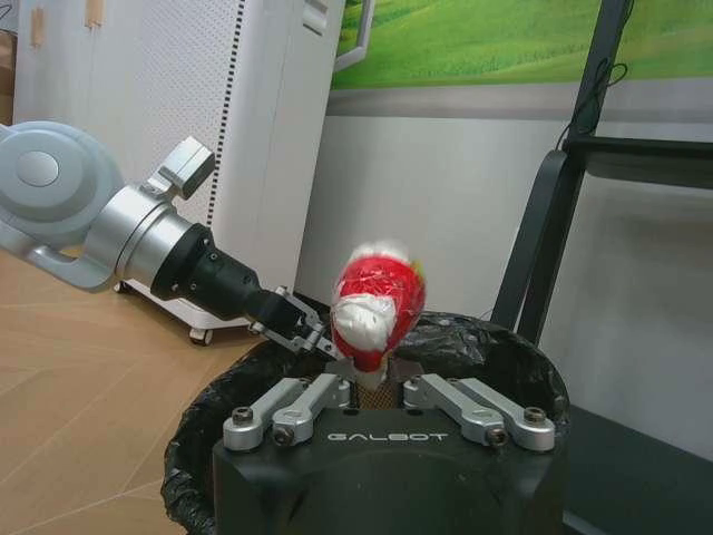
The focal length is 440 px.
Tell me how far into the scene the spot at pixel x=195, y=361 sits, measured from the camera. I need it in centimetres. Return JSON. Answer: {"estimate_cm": 98.3}
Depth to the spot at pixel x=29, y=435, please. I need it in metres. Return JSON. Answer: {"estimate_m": 0.634}
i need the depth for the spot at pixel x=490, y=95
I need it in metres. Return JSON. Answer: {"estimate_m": 1.092}
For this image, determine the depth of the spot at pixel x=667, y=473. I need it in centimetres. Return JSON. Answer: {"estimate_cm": 70.6}
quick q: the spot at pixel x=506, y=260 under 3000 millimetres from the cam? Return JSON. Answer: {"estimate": true}
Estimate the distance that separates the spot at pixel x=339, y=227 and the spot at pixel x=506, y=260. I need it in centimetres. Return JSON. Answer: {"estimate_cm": 57.5}
